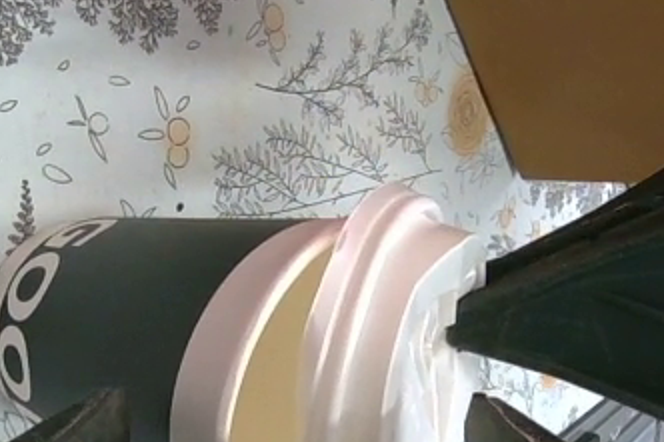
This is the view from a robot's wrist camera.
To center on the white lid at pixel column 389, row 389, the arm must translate right.
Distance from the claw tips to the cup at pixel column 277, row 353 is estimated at 13 millimetres.
